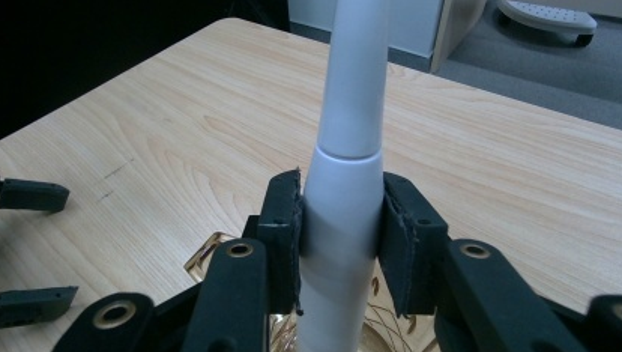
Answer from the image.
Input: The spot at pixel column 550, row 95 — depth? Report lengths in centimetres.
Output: 121.7 cm.
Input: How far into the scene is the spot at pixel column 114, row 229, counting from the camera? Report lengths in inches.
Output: 10.0 in.
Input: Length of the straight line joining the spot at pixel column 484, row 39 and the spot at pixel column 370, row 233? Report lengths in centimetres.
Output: 173.9 cm.
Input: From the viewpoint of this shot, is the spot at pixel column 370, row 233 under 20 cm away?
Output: Yes.
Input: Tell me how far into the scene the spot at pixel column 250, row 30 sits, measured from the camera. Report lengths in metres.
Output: 0.449 m.
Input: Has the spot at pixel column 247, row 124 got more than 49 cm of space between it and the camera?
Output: No.
